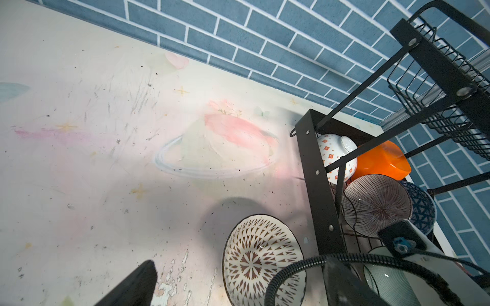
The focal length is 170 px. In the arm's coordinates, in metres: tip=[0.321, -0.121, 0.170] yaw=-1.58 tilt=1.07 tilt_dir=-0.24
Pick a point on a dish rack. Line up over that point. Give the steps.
Dish rack: at (438, 67)
Going straight down, the gripper lands at: (185, 277)
Offset right in the picture ≈ 0.210 m
Offset up in the picture ≈ 0.187 m
Picture right, in the arm's axes = (cos(yaw), sin(yaw)) = (cos(-1.58), sin(-1.58)) = (-0.009, -1.000)
Picture up, in the arm's axes = (-sin(yaw), cos(yaw)) = (1.000, -0.009)
Move = offset right × picture right + offset up × picture up = 0.210 × (-0.009, -1.000) + 0.187 × (1.000, -0.009) = (0.185, -0.212) m
Target = tip + move = (0.321, -0.121) + (0.185, -0.212) = (0.506, -0.333) m
Length of the move = √(0.185² + (-0.212)²) = 0.281 m
Lined up before the move (within 0.02 m)? 0.281 ≥ 0.02, so no
